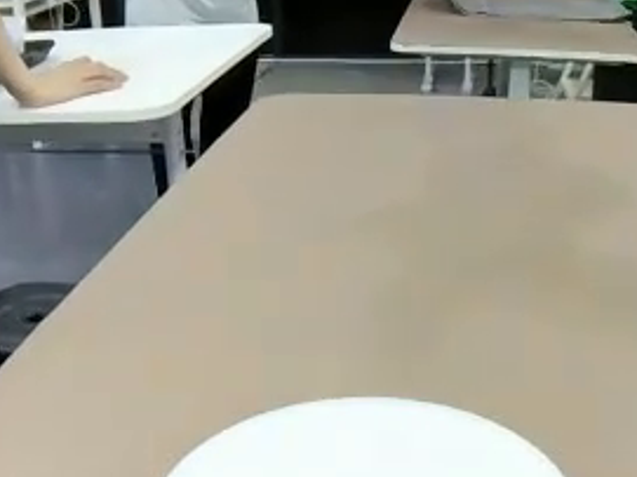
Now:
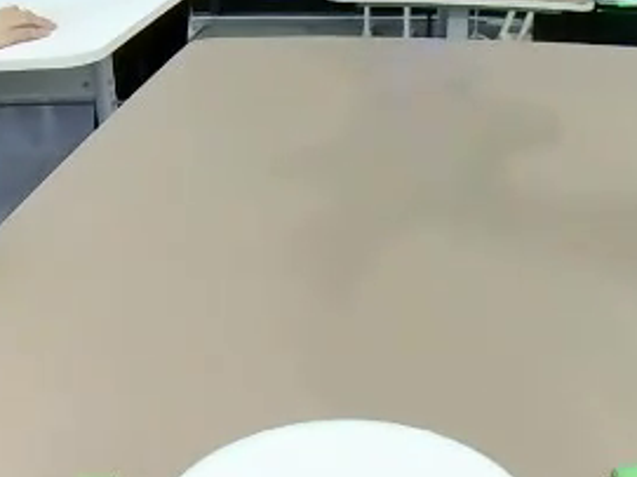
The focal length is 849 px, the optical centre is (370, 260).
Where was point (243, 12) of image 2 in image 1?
[305, 55]
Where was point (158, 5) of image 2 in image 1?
[228, 58]
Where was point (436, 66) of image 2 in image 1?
[499, 127]
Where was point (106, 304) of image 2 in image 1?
[187, 367]
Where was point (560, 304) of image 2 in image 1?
[620, 375]
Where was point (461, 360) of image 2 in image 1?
[526, 430]
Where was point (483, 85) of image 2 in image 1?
[547, 148]
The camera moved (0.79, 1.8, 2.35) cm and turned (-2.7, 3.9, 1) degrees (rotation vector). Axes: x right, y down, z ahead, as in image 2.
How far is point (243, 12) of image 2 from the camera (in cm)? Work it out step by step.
Match in image 1: (305, 55)
Lens distortion: too large to triangulate
Depth by eye ≈ 505.2 cm
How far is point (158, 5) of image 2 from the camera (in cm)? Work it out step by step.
Match in image 1: (228, 58)
Lens distortion: too large to triangulate
Depth by eye ≈ 126.0 cm
